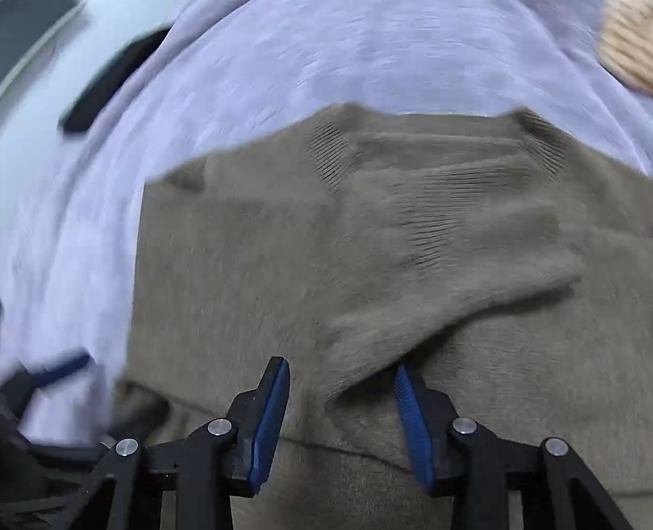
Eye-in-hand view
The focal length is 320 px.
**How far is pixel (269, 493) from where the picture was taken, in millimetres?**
123

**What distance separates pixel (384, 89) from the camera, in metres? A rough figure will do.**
0.21

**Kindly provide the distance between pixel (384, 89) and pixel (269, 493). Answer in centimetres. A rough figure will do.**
27

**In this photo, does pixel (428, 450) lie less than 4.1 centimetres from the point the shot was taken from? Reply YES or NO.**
NO

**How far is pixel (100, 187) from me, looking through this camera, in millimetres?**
302

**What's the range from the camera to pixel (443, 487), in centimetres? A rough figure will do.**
6

